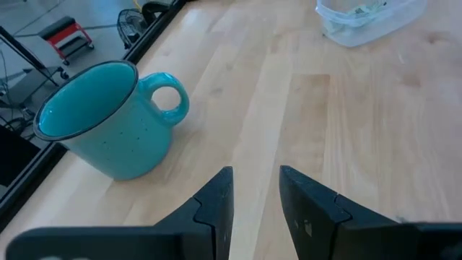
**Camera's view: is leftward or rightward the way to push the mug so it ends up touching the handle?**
rightward

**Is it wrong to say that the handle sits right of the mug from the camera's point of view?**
no

